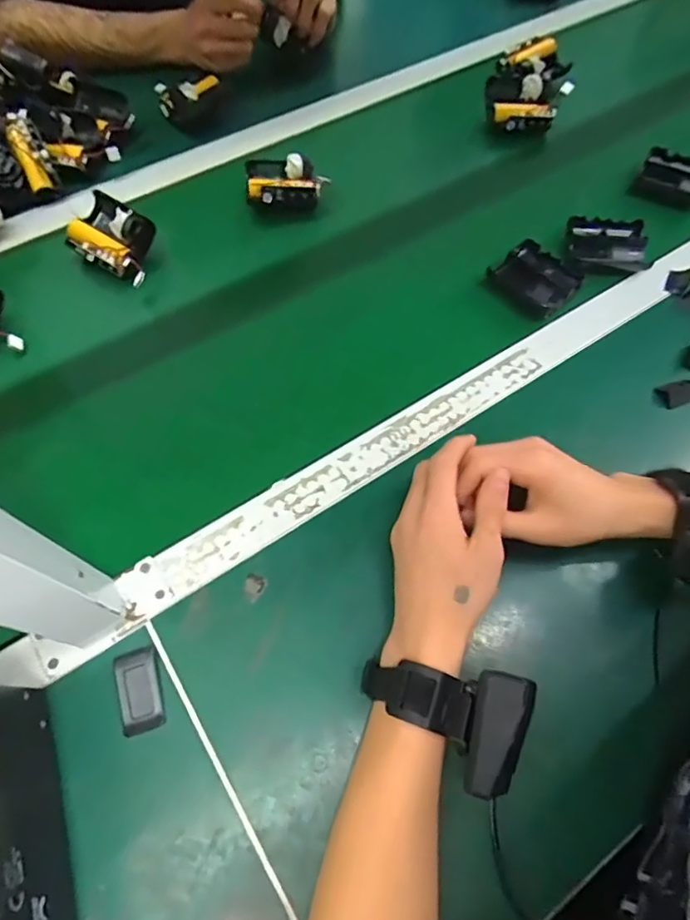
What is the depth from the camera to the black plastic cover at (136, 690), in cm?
36.9
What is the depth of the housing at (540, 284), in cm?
54.2
